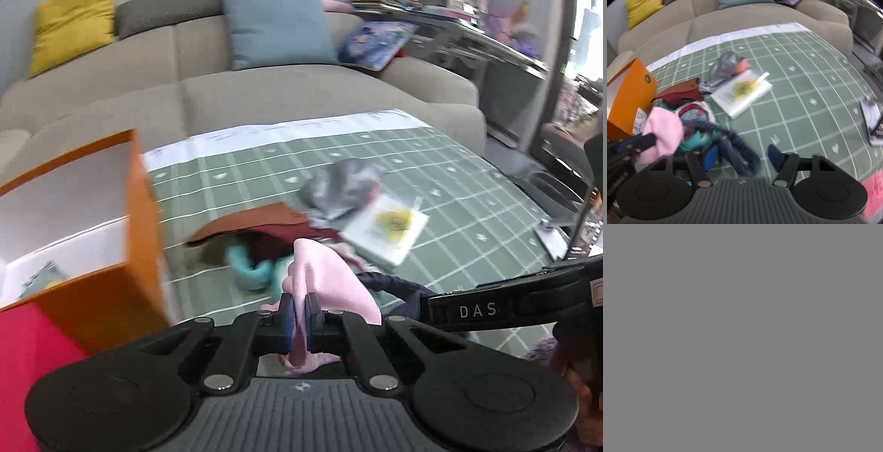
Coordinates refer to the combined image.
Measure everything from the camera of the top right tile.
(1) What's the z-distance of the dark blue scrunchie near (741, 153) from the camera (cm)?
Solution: Looks like 17.1 centimeters.
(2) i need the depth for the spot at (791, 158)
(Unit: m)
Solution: Looks like 0.092 meters.
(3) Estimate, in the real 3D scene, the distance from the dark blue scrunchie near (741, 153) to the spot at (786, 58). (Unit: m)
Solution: It comes to 0.248 meters.
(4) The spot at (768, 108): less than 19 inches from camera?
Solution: yep
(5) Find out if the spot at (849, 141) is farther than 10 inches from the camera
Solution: nope
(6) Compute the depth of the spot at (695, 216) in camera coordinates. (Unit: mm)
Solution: The camera is 38 millimeters from the spot at (695, 216).
